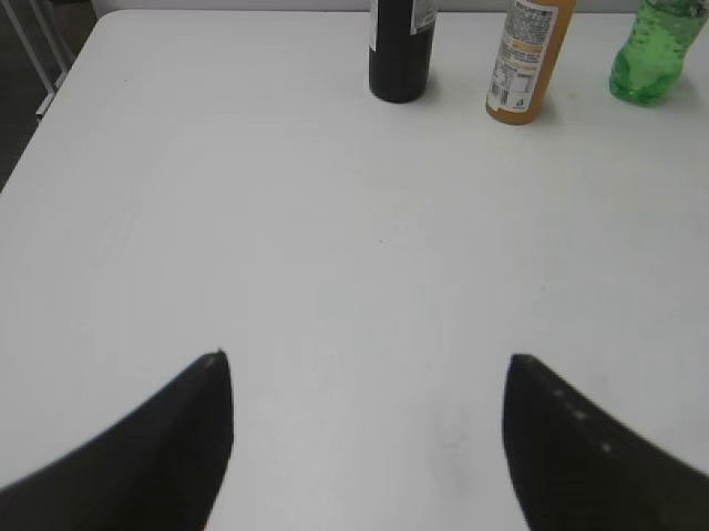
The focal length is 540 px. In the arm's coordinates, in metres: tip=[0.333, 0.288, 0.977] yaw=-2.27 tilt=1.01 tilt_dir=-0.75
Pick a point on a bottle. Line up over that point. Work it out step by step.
Bottle: at (535, 24)
Where the gripper would land: below the picture
Offset right in the picture ≈ 0.151 m
Offset up in the picture ≈ 0.374 m
Picture right, in the arm's axes = (cos(yaw), sin(yaw)) = (cos(-2.27), sin(-2.27)) = (-0.644, -0.765)
Picture up, in the arm's axes = (-sin(yaw), cos(yaw)) = (0.765, -0.644)
Move = offset right × picture right + offset up × picture up = 0.151 × (-0.644, -0.765) + 0.374 × (0.765, -0.644) = (0.189, -0.356) m
Goal = tip + move = (0.333, 0.288) + (0.189, -0.356) = (0.522, -0.068) m
Distance to move = √(0.189² + (-0.356)²) = 0.403 m
Lined up already (within 0.02 m)? 0.403 ≥ 0.02, so no
